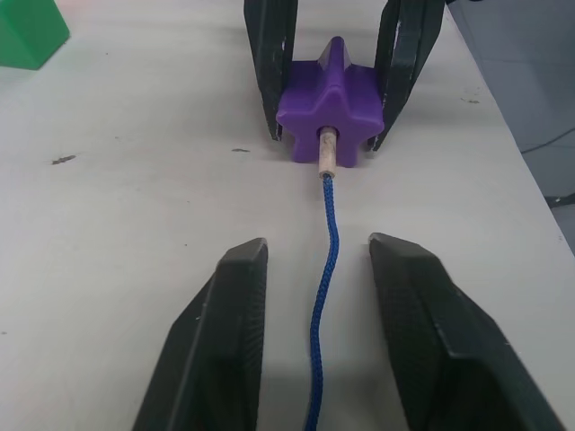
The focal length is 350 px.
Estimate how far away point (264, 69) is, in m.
0.114
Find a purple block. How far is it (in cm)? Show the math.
Pixel: (330, 101)
Edges: (281, 95), (381, 105)
Span in the image = √((381 - 281)² + (105 - 95)²) = 100 px
Physical span ≈ 3.2 cm
Distance from the camera = focal length × physical span / span in the image = 350 × 3.2 / 100 = 11.2 cm
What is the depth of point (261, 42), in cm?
11.1
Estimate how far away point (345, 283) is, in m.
0.099
